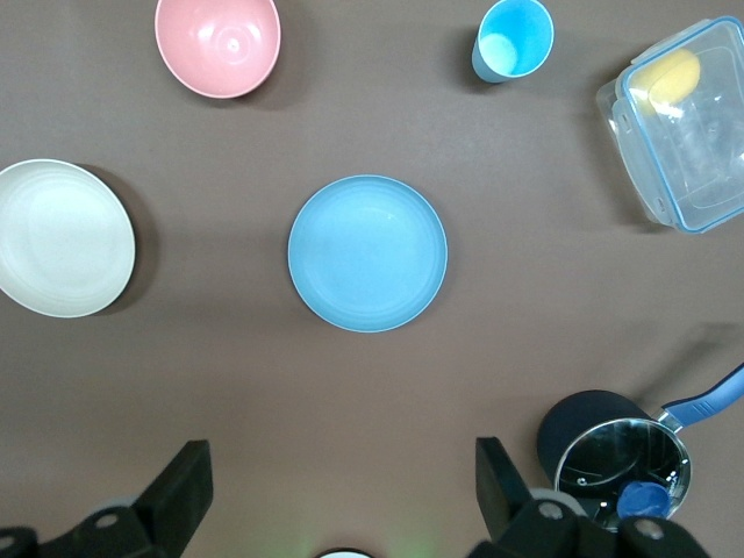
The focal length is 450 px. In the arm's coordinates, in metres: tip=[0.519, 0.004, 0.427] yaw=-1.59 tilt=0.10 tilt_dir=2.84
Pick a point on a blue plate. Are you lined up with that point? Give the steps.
Blue plate: at (367, 241)
Where the gripper would land: (372, 258)
Offset right in the picture ≈ -0.004 m
Offset up in the picture ≈ 0.022 m
Picture right, in the arm's axes = (cos(yaw), sin(yaw)) = (cos(-1.59), sin(-1.59)) = (-0.019, -1.000)
Picture up, in the arm's axes = (-sin(yaw), cos(yaw)) = (1.000, -0.019)
Move = offset right × picture right + offset up × picture up = -0.004 × (-0.019, -1.000) + 0.022 × (1.000, -0.019) = (0.022, 0.004) m
Goal = tip + move = (0.519, 0.004) + (0.022, 0.004) = (0.541, 0.008) m
Distance to move = √(0.022² + 0.004²) = 0.022 m
Lined up (within 0.02 m)? 0.022 ≥ 0.02, so no
